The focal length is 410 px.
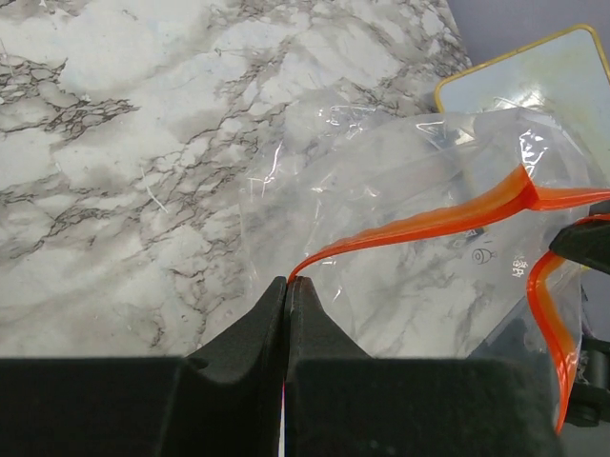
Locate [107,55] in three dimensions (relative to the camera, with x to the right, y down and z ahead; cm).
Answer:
(-15.6, -13.7, 32.8)

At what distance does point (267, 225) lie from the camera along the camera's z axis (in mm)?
380

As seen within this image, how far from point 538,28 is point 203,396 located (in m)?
0.759

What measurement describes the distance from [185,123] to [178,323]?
6.57 inches

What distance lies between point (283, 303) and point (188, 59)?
12.62 inches

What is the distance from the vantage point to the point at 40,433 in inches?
1.19

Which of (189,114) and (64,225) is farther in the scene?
(189,114)

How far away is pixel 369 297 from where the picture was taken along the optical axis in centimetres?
43.3

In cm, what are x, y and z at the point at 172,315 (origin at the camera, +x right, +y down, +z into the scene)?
(-10.1, 6.7, 31.4)

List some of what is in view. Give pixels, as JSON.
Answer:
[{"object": "bag", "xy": [417, 219]}]

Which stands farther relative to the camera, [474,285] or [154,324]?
[474,285]

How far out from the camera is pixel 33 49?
0.977ft

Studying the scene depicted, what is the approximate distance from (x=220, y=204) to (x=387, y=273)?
20.3 centimetres

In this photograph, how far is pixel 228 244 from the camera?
0.353 meters

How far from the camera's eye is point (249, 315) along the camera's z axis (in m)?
0.103

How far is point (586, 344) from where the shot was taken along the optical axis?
425mm

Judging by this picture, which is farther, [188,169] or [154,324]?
[188,169]

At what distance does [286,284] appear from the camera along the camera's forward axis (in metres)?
0.135
